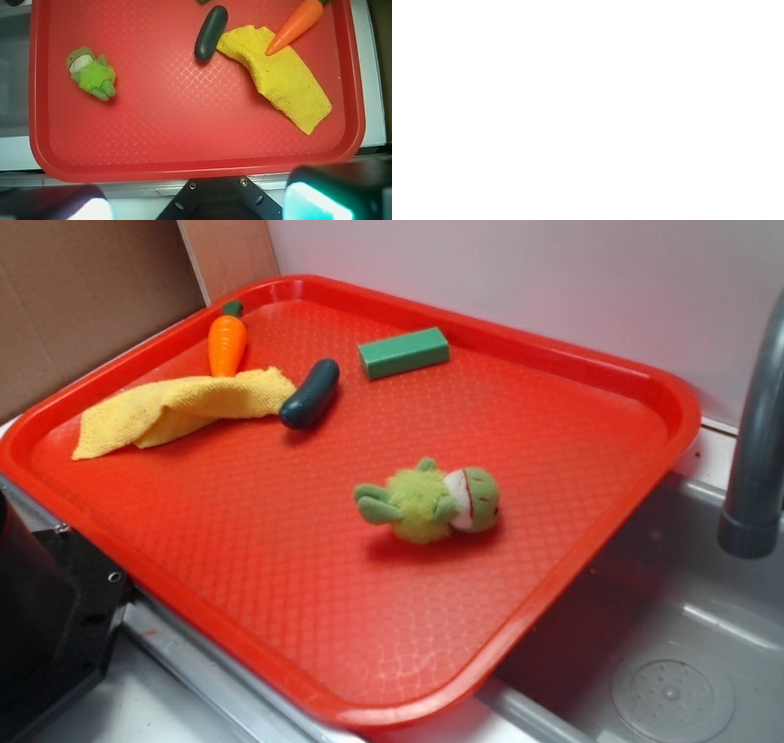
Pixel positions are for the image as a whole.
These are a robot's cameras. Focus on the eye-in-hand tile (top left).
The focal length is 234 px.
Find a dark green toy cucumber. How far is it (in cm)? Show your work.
Pixel: (211, 32)
Opposite edges: (198, 61), (222, 7)
Size in pixels = sqrt((222 - 198)^2 + (61 - 7)^2) = 59 px
Actual size ≈ 7.3 cm
Depth = focal length * actual size / size in pixels = 234 * 7.3 / 59 = 29.0 cm
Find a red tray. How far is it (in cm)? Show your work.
Pixel: (52, 150)
Opposite edges: (29, 66), (356, 53)
Size in pixels = sqrt((356 - 29)^2 + (66 - 53)^2) = 327 px
Actual size ≈ 41.5 cm
Depth = focal length * actual size / size in pixels = 234 * 41.5 / 327 = 29.7 cm
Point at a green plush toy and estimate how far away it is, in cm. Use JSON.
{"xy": [92, 73], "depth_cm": 26.7}
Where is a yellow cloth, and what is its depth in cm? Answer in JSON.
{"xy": [284, 78], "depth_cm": 26.0}
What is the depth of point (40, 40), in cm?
28.7
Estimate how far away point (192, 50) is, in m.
0.30
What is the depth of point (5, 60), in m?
0.29
